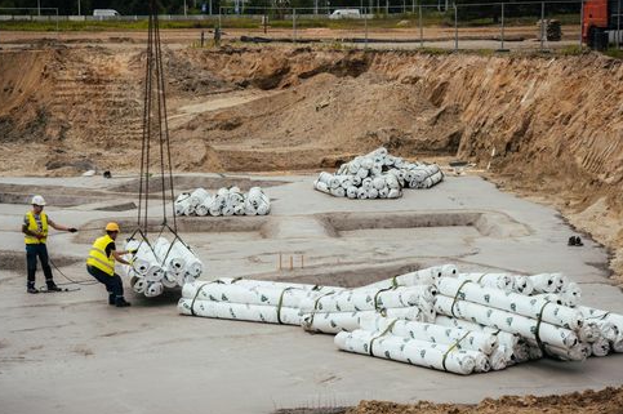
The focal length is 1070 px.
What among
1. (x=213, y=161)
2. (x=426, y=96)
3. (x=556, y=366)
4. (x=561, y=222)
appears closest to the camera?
(x=556, y=366)

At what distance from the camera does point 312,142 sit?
133 feet

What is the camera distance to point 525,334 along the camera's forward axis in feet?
46.5

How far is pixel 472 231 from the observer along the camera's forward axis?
25.7 metres

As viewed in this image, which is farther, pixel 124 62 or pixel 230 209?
pixel 124 62

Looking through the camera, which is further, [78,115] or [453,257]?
[78,115]

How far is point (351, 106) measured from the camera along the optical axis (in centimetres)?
4211

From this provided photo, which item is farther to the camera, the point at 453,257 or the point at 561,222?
the point at 561,222

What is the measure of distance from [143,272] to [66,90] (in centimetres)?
2984

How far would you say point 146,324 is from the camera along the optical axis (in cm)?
1713

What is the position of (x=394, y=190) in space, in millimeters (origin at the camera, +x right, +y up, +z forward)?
(2238, 455, 29008)

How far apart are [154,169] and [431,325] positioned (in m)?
21.3

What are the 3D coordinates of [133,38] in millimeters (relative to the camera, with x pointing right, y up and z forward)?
(-9144, 8680, 54937)

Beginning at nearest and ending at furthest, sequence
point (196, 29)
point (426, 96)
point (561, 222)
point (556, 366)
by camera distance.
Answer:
point (556, 366) < point (561, 222) < point (426, 96) < point (196, 29)

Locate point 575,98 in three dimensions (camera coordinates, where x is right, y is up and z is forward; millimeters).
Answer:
(8105, 3321, 32816)

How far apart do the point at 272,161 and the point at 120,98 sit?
39.2 feet

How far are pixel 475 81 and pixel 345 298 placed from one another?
25.0 metres

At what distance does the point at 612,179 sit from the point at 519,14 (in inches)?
1207

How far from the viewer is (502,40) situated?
41073 millimetres

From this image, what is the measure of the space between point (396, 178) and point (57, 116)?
67.8 ft

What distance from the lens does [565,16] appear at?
57541 mm

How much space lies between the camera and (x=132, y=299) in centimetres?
1874

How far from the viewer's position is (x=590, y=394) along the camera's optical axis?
13.0 m
